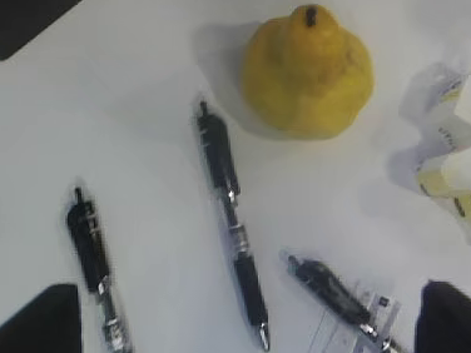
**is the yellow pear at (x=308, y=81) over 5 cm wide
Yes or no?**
yes

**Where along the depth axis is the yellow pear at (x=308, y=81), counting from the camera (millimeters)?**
312

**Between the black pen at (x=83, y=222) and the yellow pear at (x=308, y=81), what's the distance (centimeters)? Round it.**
14

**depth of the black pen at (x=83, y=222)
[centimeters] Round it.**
34

